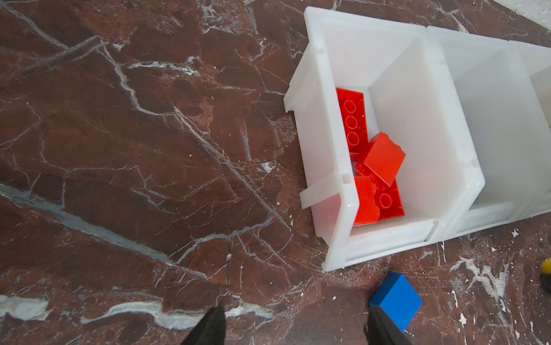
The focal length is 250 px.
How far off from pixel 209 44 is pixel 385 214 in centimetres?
22.5

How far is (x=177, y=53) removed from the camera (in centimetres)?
23.6

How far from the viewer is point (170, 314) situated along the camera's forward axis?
18.1 cm

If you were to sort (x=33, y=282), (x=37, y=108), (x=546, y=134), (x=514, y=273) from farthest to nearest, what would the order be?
(x=514, y=273), (x=546, y=134), (x=37, y=108), (x=33, y=282)

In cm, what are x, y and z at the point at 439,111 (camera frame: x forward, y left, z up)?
(19.9, -13.9, 4.8)

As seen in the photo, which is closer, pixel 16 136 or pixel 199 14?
pixel 16 136

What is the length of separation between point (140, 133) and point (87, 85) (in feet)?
0.173

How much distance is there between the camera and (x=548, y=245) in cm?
30.2

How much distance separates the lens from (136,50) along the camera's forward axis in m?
0.227

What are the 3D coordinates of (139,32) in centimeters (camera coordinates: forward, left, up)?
(23.2, 11.8, 11.5)

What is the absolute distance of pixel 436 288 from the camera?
0.240 metres

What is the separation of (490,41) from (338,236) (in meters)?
0.260

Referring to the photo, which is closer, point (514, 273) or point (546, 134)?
point (546, 134)

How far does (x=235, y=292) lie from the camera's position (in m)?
0.194

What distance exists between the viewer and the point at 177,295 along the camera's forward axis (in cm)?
18.5

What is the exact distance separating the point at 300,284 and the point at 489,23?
1.695ft

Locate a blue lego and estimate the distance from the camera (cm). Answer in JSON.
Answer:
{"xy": [396, 300], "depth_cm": 20.9}

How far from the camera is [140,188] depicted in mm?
198
